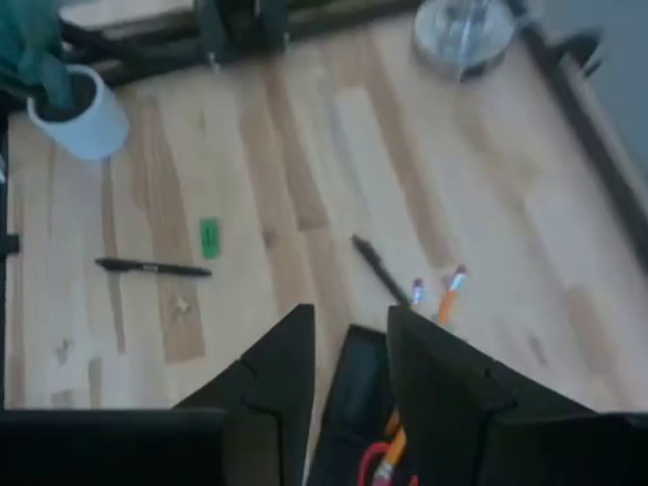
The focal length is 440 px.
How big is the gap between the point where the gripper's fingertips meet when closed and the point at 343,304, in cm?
38.4

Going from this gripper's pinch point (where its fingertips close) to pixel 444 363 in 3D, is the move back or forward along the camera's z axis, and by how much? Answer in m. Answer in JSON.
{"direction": "back", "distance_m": 0.035}

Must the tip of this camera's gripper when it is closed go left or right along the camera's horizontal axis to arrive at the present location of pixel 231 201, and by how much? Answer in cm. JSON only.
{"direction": "left", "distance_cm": 12.3}

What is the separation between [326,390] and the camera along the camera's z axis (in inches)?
18.06

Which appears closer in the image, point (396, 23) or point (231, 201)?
point (231, 201)

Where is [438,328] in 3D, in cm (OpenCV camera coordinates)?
(2.3, 1.8, 9.1)

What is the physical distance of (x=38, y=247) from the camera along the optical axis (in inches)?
21.06

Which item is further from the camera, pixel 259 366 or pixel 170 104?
pixel 170 104

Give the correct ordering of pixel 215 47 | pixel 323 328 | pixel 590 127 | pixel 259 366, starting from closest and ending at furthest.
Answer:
pixel 259 366, pixel 323 328, pixel 590 127, pixel 215 47

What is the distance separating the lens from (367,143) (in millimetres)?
563

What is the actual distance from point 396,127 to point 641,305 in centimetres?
34.0

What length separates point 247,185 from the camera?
551mm

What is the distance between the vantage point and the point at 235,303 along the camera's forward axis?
1.631ft

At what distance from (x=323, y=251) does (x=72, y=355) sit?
1.013ft

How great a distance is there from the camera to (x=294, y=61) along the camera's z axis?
61.8 centimetres

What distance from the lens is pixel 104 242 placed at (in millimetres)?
533

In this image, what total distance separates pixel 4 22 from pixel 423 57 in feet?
1.572

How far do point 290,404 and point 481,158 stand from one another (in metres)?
0.535

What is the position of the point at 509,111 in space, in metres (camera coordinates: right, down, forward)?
(0.237, -0.168, 0.568)

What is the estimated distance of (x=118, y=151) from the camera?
579 millimetres

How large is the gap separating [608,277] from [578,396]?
135 mm

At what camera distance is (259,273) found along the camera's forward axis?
0.508m

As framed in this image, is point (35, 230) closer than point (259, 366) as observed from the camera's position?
No

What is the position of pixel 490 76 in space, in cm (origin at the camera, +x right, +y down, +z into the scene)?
(22.1, -22.2, 59.0)

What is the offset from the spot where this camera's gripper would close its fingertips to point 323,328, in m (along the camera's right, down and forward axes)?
(-0.008, 0.075, 0.373)

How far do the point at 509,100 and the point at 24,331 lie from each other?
2.164 ft

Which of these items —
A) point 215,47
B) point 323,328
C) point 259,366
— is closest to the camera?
point 259,366
